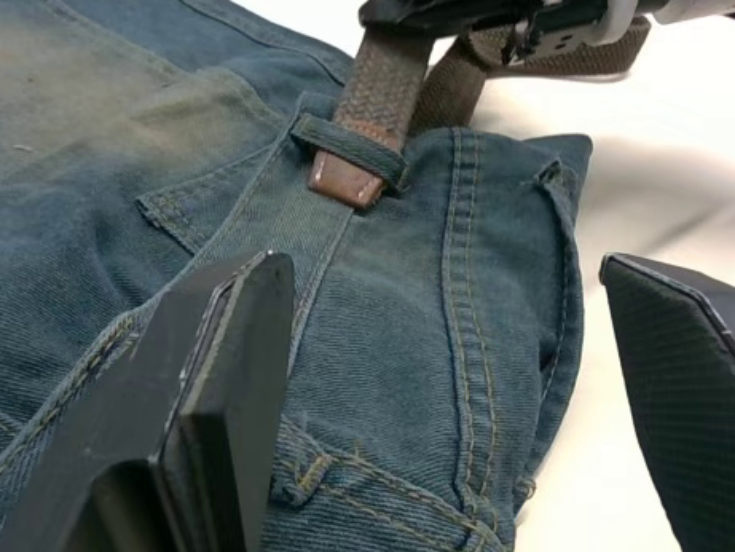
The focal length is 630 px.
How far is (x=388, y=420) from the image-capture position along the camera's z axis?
17.0 cm

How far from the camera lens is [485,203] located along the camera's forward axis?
24.8 cm

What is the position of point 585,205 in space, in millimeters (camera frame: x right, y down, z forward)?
(100, -33, 287)

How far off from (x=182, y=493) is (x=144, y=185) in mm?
187

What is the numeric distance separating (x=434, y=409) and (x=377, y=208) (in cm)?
9.7

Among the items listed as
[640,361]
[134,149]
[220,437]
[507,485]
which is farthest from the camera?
[134,149]

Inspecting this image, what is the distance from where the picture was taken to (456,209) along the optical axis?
0.809 feet

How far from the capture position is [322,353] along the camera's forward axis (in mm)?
182

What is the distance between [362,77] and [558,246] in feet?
0.358

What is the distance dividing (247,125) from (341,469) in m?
0.164

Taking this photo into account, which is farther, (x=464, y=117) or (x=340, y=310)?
(x=464, y=117)

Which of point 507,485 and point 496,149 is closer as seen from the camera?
point 507,485

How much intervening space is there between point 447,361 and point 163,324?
0.430ft

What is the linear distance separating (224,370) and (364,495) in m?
0.092

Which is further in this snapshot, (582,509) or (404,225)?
(404,225)

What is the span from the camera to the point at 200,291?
0.245 feet

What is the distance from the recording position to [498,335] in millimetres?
204

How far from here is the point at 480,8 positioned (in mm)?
263

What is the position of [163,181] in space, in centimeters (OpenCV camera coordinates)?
(-7.3, -3.4, 23.0)

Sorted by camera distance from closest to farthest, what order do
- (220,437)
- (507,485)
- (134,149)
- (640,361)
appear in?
(220,437) < (640,361) < (507,485) < (134,149)

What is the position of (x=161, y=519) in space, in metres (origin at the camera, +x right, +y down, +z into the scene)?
(-0.019, 0.022, 0.058)

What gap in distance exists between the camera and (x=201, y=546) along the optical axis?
0.209 ft

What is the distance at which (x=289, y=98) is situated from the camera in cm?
28.6
